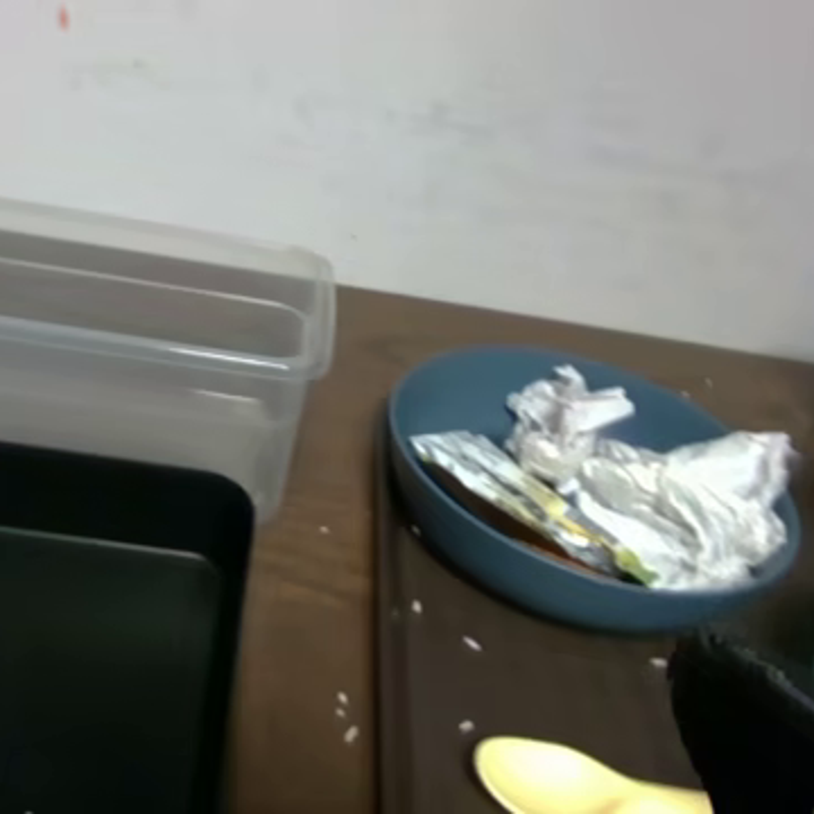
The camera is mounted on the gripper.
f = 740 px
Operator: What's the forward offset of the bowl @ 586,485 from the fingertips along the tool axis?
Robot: 0.264 m along the approach axis.
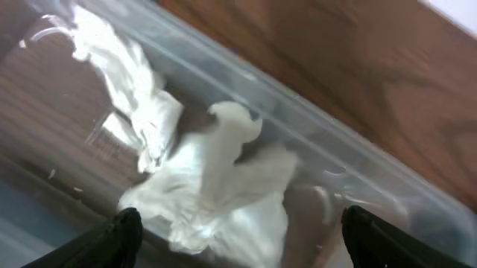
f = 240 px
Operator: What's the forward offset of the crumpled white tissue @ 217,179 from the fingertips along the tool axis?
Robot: 0.057 m along the approach axis.
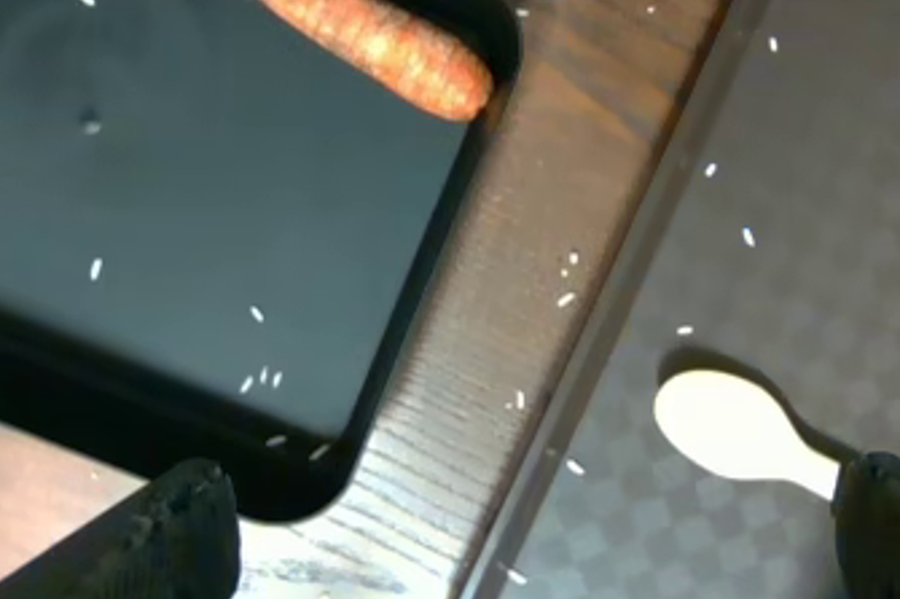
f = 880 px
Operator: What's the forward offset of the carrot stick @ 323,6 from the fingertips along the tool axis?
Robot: 0.218 m along the approach axis.
